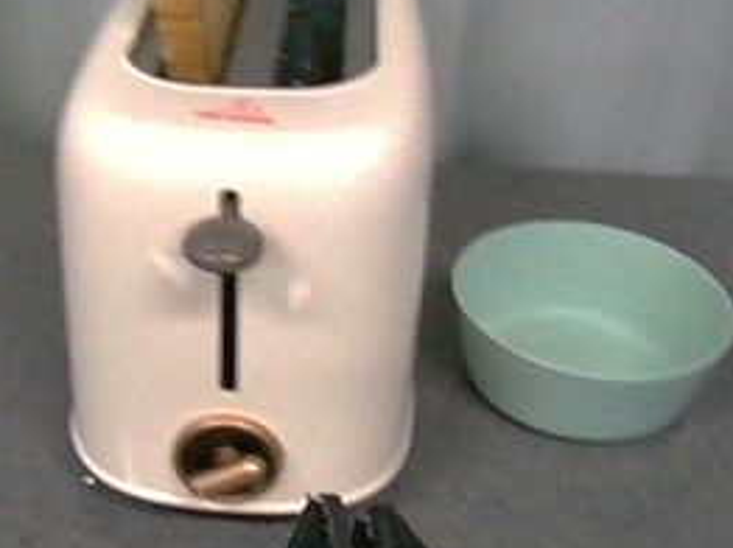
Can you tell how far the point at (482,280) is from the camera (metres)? About 0.532 m.
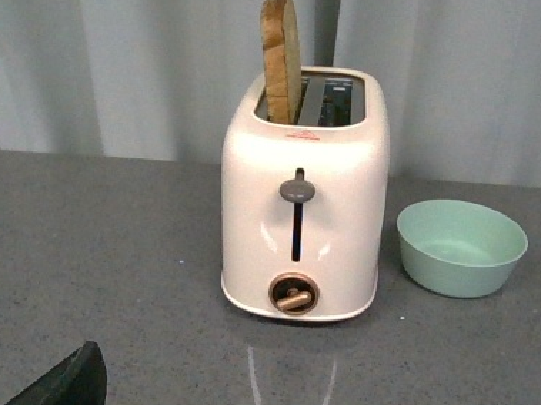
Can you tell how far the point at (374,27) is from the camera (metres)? About 0.651 m.
